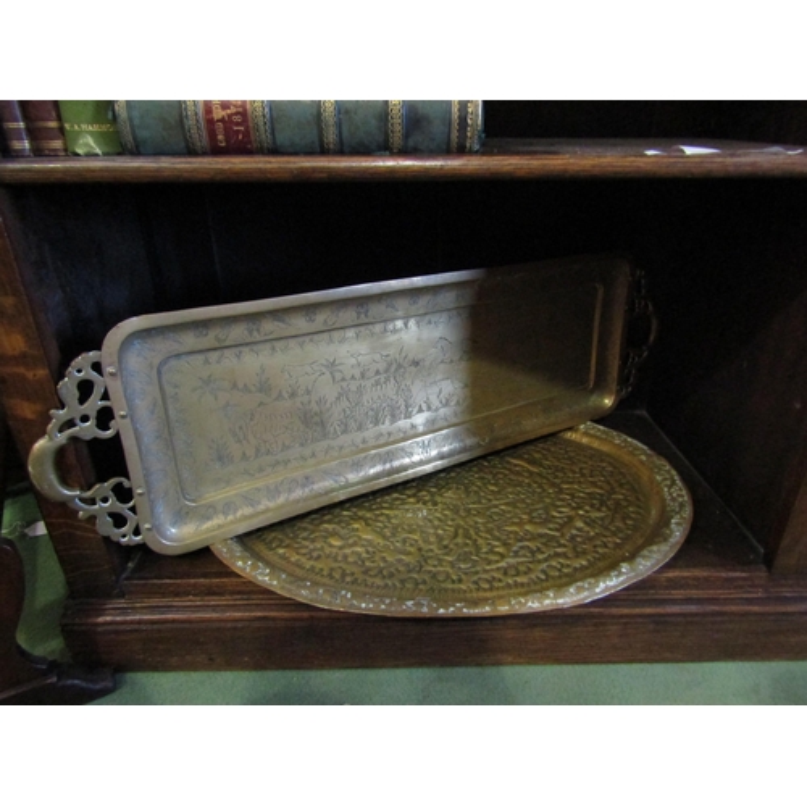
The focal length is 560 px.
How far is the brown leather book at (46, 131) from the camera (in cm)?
54.2
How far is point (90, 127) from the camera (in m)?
0.553
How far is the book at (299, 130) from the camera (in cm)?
55.3
